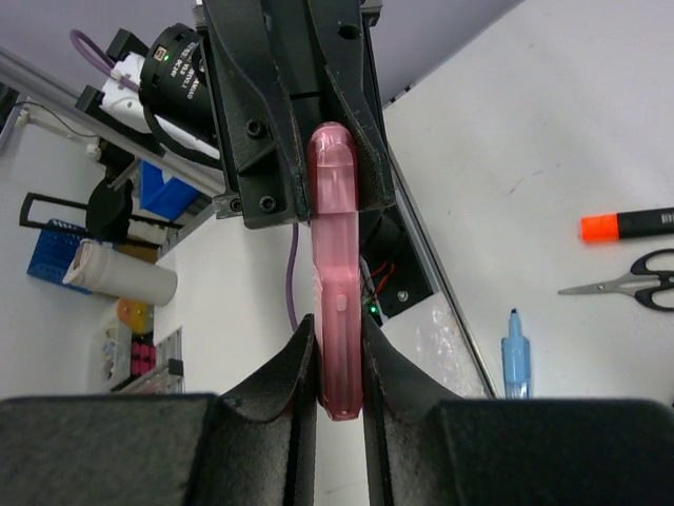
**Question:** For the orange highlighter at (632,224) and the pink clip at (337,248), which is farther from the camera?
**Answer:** the orange highlighter

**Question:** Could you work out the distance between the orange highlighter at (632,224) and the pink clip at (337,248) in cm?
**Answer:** 39.5 cm

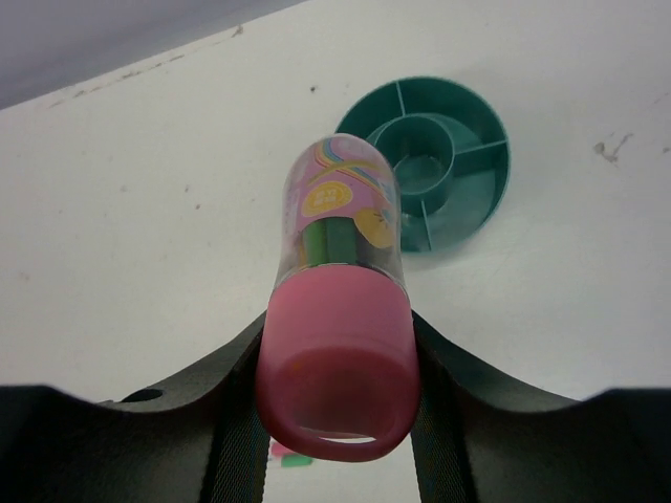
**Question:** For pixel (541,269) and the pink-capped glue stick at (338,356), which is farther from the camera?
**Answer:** pixel (541,269)

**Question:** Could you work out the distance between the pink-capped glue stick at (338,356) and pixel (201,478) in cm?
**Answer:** 3.6 cm

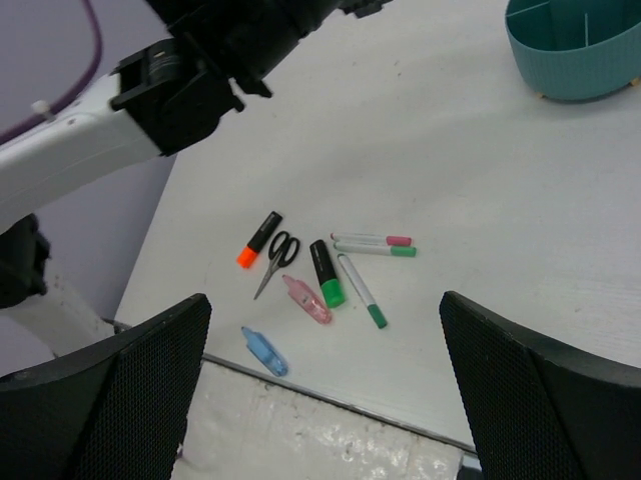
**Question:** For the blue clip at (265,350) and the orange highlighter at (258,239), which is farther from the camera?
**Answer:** the orange highlighter

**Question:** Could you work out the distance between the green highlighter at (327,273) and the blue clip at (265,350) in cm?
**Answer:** 14.0 cm

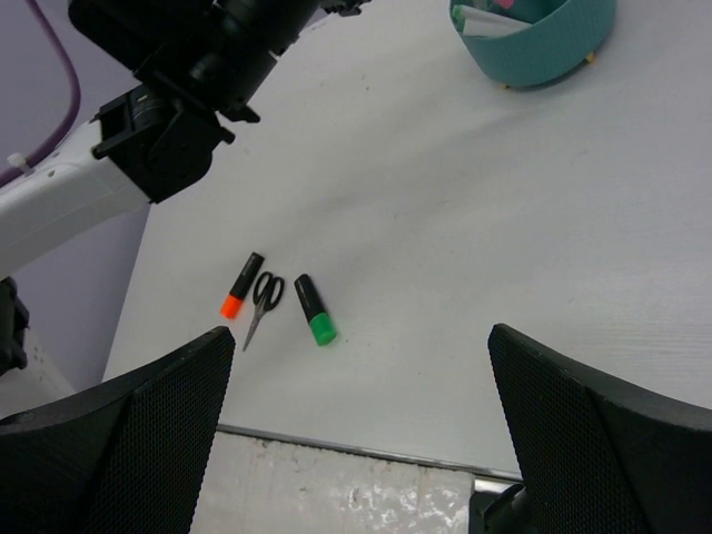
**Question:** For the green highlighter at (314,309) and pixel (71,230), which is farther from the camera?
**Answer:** the green highlighter at (314,309)

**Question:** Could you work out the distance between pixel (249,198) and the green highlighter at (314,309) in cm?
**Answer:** 28.6 cm

